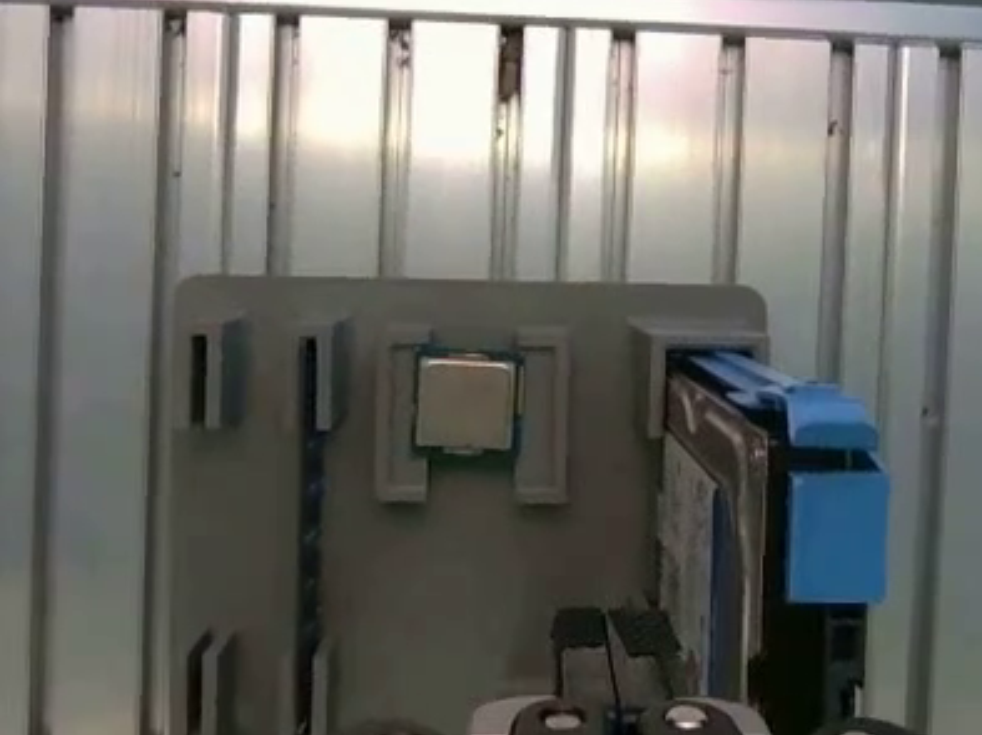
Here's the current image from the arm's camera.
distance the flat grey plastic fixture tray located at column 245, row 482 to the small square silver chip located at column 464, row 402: 3 inches
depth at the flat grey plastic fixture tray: 14 inches
